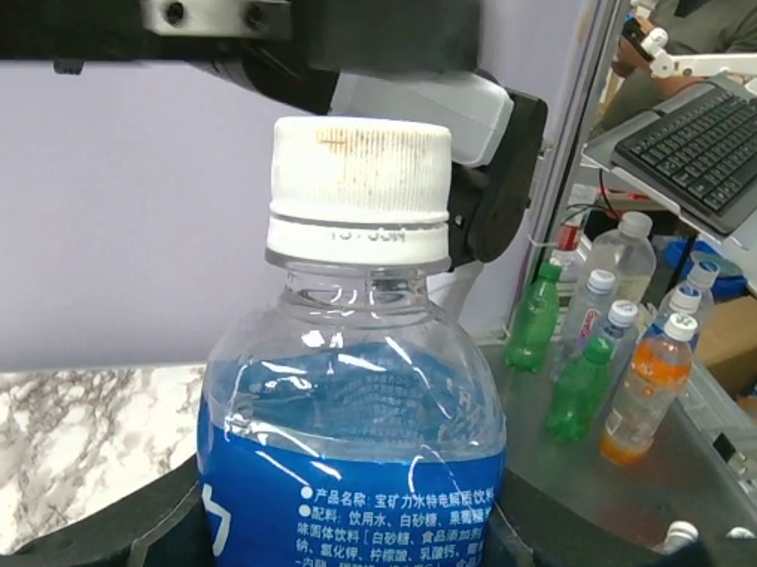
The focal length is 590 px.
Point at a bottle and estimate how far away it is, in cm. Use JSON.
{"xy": [350, 421], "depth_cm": 9.0}
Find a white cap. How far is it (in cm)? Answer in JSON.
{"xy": [361, 183], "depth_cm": 8.7}
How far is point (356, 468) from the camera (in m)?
0.087
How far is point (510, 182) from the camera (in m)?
0.381
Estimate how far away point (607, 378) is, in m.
0.735
